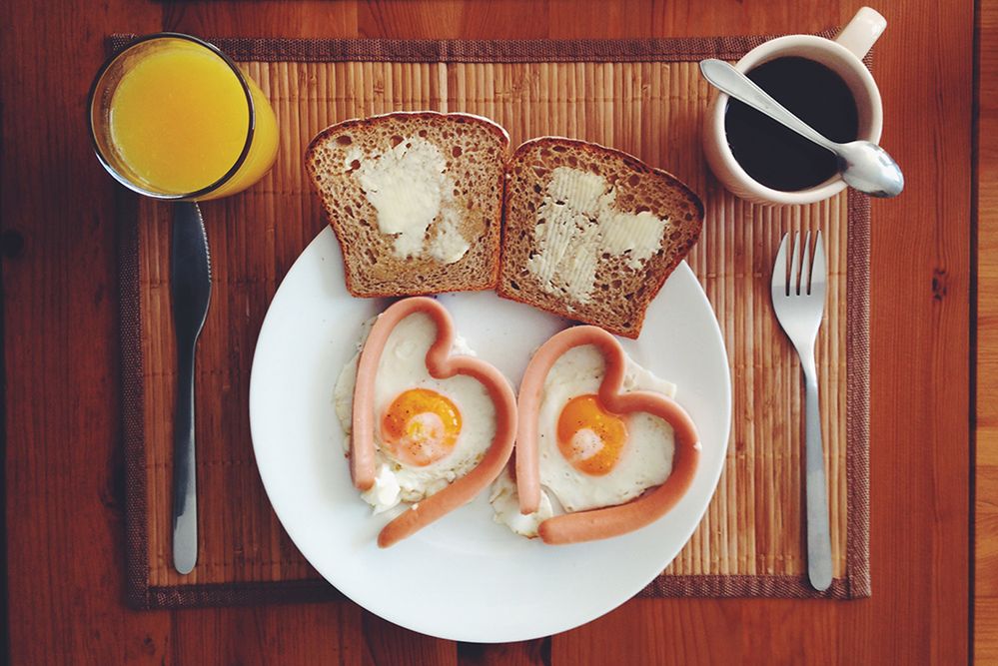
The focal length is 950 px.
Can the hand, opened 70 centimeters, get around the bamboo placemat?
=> yes
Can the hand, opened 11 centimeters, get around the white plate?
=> no
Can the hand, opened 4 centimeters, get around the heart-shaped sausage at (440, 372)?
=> no
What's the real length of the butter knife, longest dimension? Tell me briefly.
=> About 20.7 centimeters, I think.
